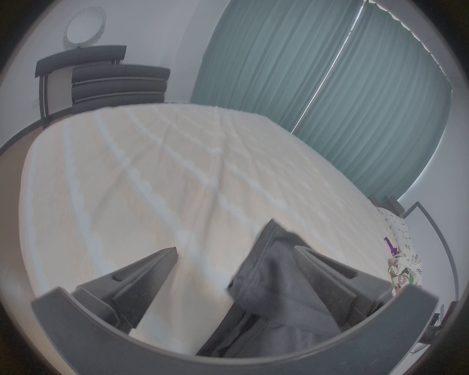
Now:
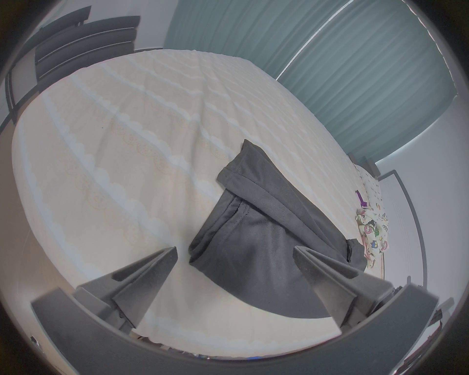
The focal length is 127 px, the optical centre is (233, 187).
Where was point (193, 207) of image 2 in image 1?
[201, 303]
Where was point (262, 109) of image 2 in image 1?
[284, 166]
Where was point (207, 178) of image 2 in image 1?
[223, 263]
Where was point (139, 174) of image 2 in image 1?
[137, 252]
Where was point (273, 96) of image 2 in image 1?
[292, 150]
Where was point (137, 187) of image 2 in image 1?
hidden
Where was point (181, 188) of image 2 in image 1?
[188, 277]
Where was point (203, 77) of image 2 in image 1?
[224, 134]
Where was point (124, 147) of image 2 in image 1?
[127, 212]
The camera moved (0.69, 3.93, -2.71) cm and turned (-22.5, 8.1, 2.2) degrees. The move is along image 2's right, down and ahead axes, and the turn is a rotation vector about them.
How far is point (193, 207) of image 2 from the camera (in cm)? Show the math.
Same point in image 1: (201, 303)
Lens distortion: too large to triangulate
Estimated depth ≈ 13.6 cm
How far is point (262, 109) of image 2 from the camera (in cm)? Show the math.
Same point in image 1: (284, 166)
Lens distortion: too large to triangulate
Estimated depth ≈ 33.8 cm
